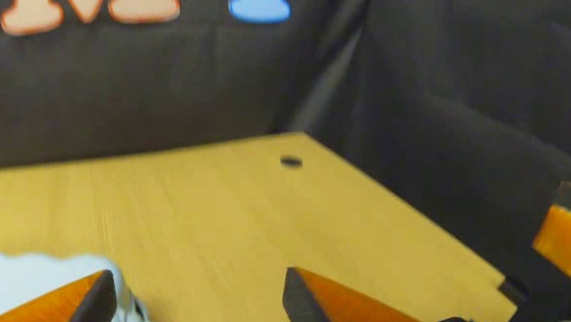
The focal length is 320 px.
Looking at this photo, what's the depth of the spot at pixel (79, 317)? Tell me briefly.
It's 81 mm away.
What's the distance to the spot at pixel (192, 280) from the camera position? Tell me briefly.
Looks like 388 mm.
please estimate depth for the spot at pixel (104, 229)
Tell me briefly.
That's 434 mm.
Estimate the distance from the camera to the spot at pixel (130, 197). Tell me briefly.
529 mm, roughly.
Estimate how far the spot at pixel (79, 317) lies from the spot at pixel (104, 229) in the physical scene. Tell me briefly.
About 418 mm, straight-line.
